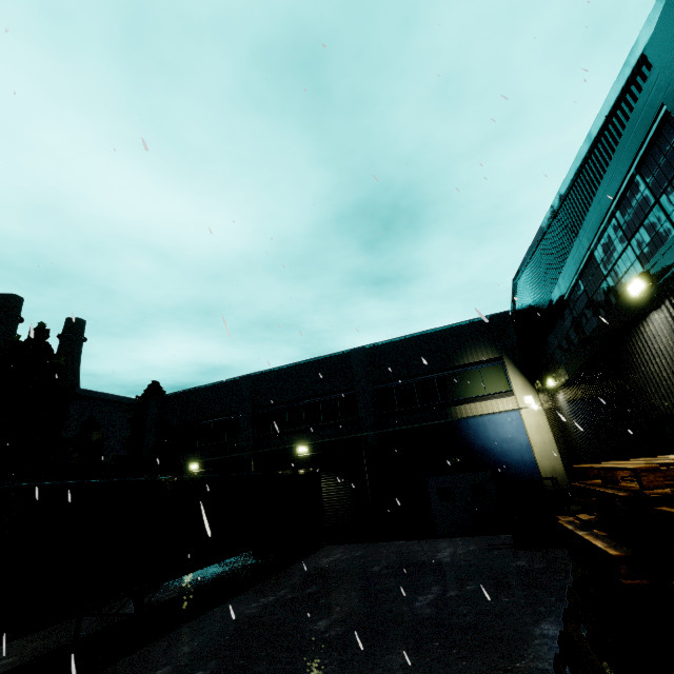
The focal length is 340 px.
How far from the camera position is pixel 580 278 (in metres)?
9.23

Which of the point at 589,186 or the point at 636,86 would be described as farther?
the point at 589,186

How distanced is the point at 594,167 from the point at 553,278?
4.56 meters

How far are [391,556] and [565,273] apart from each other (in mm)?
11960

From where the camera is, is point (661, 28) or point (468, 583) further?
point (468, 583)

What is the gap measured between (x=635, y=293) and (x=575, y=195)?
120 inches

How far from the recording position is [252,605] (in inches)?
380

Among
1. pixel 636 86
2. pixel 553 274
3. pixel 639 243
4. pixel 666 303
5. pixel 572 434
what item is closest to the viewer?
pixel 636 86

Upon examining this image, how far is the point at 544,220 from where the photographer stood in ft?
32.4

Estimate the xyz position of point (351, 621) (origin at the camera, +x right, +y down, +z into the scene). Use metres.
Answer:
(0.32, 6.50, 7.68)

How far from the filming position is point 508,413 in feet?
53.8

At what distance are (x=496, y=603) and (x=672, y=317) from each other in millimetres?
7022

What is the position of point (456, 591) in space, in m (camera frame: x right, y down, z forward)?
(3.11, 6.61, 8.76)

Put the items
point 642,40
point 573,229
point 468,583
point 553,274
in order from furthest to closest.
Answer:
point 553,274 → point 468,583 → point 573,229 → point 642,40

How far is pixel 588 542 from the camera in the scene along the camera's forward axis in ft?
11.8

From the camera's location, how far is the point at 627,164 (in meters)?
5.90

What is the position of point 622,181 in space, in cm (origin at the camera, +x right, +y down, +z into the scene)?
(523, -284, 616)

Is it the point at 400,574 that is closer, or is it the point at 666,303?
the point at 666,303

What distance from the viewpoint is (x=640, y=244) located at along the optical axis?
20.8 ft

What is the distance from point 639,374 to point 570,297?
3713 mm

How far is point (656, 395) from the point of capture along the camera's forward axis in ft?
22.4

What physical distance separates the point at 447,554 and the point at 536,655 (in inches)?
302

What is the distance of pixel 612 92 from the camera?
5.56 meters
